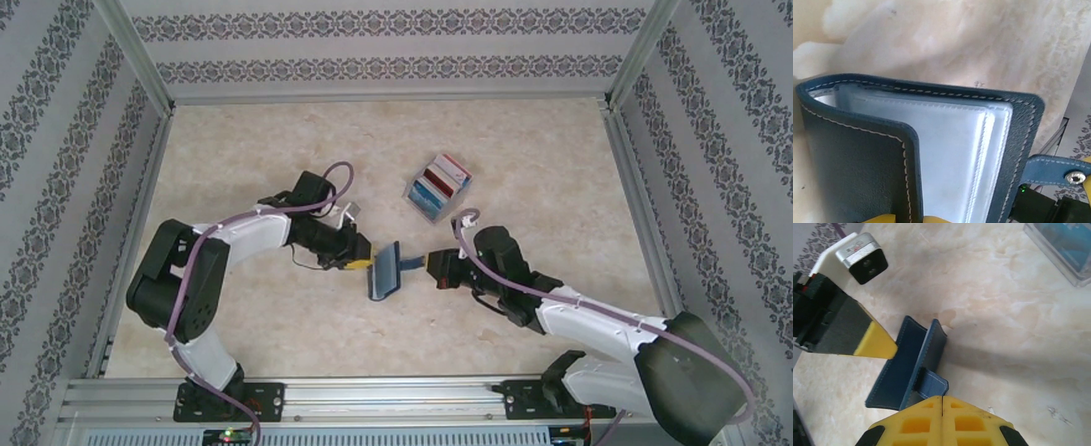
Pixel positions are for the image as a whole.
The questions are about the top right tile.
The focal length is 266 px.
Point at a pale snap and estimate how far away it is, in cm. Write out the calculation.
Pixel: (1076, 178)
Endpoints: (1065, 177), (1085, 177)
Apparent span = 1085 - 1065 = 20 px
Actual span: about 1.1 cm
Depth = focal length * actual span / apparent span = 266 * 1.1 / 20 = 14.6 cm
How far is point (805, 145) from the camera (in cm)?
11.4
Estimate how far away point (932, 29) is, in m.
0.148
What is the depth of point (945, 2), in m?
0.147
